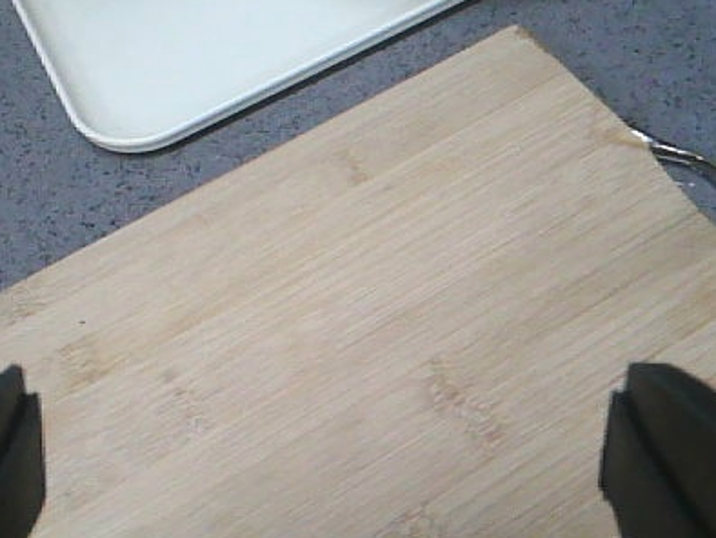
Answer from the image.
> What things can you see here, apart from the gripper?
A wooden board, part of a white tray and a shiny metal object
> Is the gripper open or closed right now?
Open
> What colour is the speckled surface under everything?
Bluish grey
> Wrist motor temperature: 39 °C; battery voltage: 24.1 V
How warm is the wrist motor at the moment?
39 °C
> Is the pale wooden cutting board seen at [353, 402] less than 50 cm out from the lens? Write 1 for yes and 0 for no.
1
